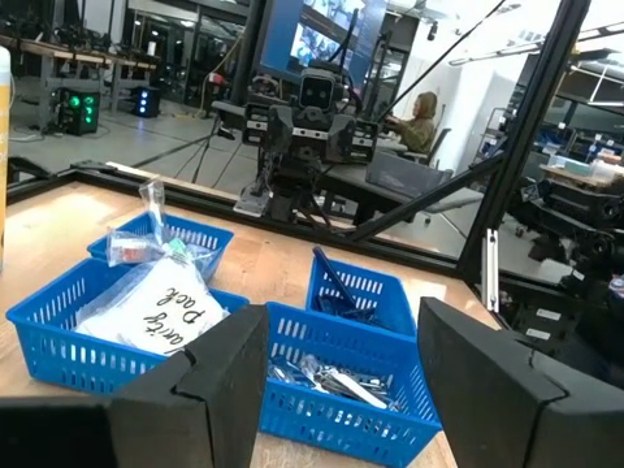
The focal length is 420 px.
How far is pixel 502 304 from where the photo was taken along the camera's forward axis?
0.785 metres

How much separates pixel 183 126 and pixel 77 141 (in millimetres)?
1317

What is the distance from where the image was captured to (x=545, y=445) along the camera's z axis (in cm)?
5.9

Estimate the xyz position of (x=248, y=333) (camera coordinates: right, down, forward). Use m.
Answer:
(-0.012, 0.019, 0.081)

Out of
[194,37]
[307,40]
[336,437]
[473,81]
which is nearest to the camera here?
[336,437]

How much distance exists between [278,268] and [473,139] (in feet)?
12.942

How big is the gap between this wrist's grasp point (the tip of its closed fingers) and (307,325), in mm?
285

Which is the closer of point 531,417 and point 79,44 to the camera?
point 531,417

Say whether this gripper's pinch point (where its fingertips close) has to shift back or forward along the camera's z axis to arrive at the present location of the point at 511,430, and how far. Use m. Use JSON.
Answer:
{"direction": "back", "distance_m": 0.043}

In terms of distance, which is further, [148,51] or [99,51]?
[148,51]

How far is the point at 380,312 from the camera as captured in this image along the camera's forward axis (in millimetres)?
524

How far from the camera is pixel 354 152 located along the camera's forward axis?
0.589 metres

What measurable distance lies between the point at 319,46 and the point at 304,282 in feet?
3.071

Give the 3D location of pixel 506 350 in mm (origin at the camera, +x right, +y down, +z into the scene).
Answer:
(35, 21, 75)

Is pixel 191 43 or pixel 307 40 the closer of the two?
pixel 307 40

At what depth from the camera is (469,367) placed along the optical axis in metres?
0.078

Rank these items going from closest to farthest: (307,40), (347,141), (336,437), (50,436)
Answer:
1. (50,436)
2. (336,437)
3. (347,141)
4. (307,40)

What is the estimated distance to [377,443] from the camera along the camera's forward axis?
30.4 centimetres

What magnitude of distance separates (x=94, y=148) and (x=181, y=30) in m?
1.752

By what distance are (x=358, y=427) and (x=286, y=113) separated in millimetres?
392

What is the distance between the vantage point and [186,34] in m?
4.539

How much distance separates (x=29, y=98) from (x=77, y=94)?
47.0 cm

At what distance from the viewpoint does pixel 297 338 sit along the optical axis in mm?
390

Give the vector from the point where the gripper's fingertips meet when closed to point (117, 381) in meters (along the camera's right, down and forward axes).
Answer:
(-0.144, 0.083, 0.180)

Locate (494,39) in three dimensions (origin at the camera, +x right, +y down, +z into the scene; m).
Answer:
(1.719, -1.830, 3.995)

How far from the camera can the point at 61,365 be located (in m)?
0.289

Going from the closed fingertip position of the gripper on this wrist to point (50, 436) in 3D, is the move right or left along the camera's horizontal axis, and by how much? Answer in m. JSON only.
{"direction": "left", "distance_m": 0.031}
